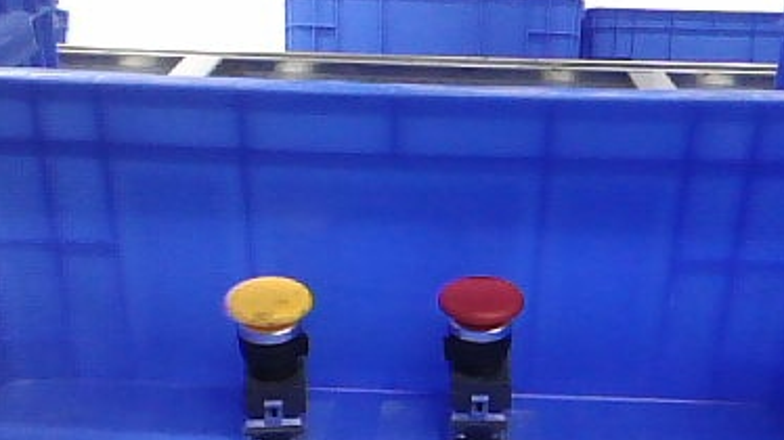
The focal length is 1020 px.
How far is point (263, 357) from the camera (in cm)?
42.9
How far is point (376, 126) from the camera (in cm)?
43.7
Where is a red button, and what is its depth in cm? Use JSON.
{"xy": [481, 304], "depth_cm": 43.2}
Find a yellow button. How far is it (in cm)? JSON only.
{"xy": [271, 300], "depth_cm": 42.8}
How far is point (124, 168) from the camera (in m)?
0.451
